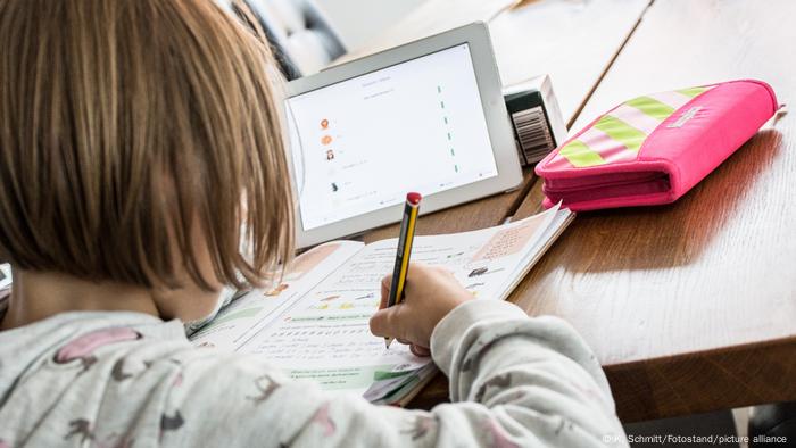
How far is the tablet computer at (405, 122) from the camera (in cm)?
115.0
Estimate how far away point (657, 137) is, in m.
0.953
